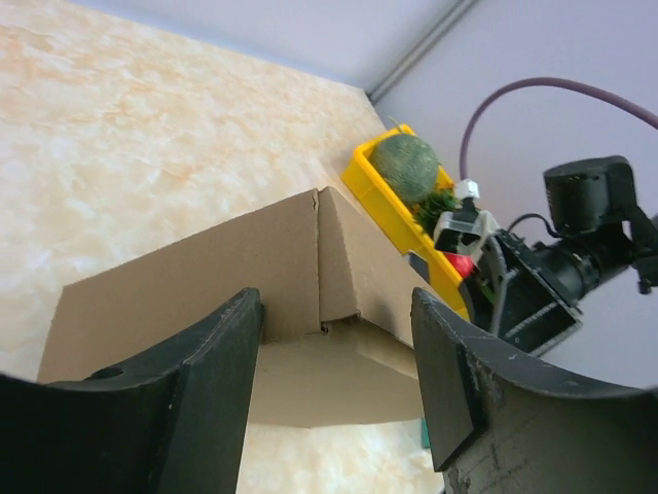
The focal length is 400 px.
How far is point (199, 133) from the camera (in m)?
0.511
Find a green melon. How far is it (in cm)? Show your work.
Location: (403, 159)
Edges: (383, 140), (432, 190)
Size in the image = √((432 - 383)² + (190 - 140)²) = 70 px
Physical size ≈ 11.4 cm
Distance = focal length × physical size / size in the image = 400 × 11.4 / 70 = 65.1 cm
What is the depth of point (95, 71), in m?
0.450
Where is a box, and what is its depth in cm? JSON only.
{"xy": [362, 179], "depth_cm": 64.4}
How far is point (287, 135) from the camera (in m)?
0.635
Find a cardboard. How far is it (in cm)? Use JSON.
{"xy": [334, 283], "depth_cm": 14.0}
